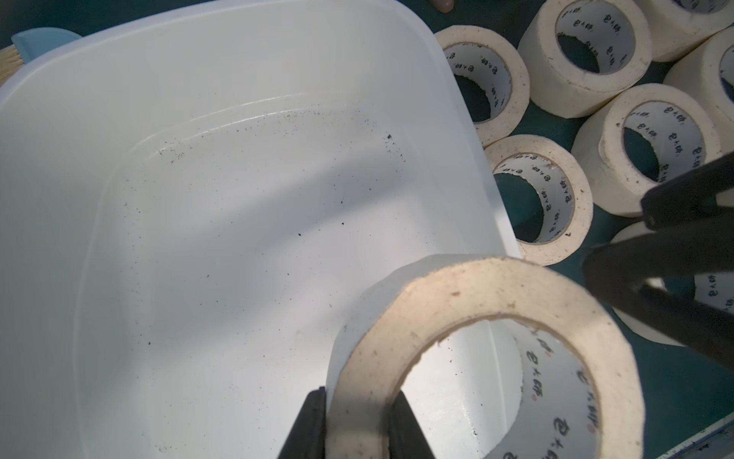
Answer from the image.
How far left/right must the TCP travel to sit in line with the cream-beige masking-tape roll near 476,290 (meters)?
Right: 0.034 m
i need the depth for the cream-beige masking-tape roll near 476,290
Report lengths in meters.
0.077 m
